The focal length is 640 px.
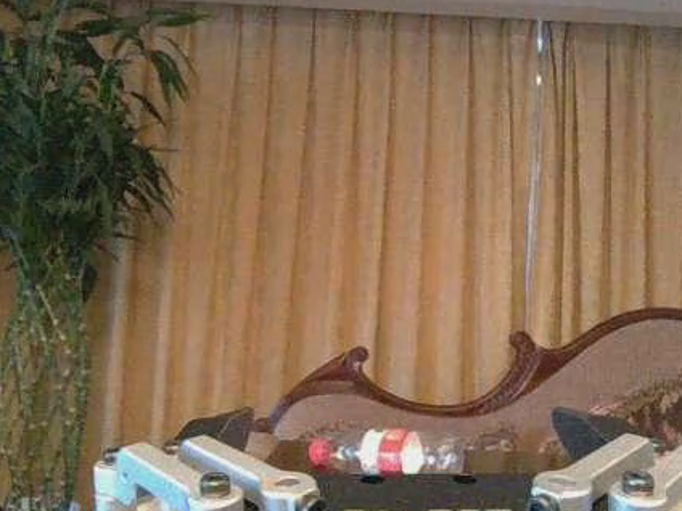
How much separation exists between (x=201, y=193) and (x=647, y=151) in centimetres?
195.4

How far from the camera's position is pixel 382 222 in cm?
270.3

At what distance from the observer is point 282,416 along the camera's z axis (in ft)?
6.846

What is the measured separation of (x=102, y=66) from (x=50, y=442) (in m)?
1.302

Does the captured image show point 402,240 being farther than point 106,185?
Yes

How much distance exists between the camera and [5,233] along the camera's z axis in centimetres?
206.6

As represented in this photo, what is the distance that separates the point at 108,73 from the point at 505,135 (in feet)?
5.214

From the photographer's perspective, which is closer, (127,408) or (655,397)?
(655,397)

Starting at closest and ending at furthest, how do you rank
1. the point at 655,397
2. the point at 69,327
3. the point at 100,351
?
the point at 655,397
the point at 69,327
the point at 100,351

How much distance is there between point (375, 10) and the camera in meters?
2.783

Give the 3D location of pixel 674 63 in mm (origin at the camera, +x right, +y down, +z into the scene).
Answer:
(1488, -858, 2758)

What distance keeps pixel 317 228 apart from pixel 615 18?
1.570 meters

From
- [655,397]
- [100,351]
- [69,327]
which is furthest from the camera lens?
[100,351]

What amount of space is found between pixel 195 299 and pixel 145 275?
0.772ft

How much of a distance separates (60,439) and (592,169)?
92.25 inches

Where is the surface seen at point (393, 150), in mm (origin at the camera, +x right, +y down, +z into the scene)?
(227, -452, 2734)

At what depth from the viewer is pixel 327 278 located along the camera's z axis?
2.687 meters

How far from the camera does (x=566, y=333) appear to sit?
2625mm

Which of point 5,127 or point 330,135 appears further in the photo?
point 330,135

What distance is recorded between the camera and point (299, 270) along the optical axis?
8.891ft

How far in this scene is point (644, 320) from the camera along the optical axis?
6.888 feet

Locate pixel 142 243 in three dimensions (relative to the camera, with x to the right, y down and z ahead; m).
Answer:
(-0.844, -0.050, 2.739)

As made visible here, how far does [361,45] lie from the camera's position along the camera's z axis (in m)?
2.791
